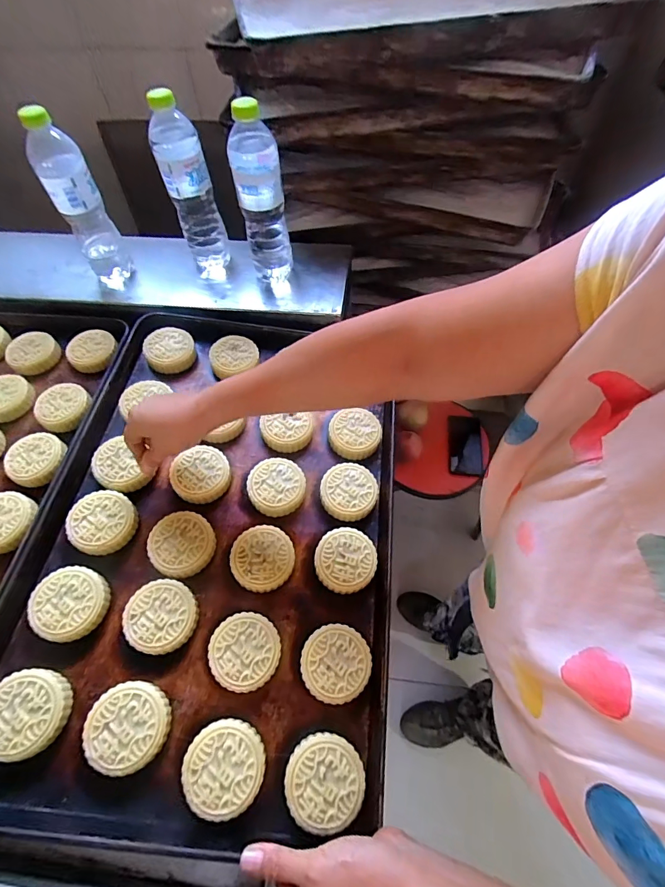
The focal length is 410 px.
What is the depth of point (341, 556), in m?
0.463
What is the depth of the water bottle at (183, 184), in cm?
60.3
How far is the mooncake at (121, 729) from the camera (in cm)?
38.2
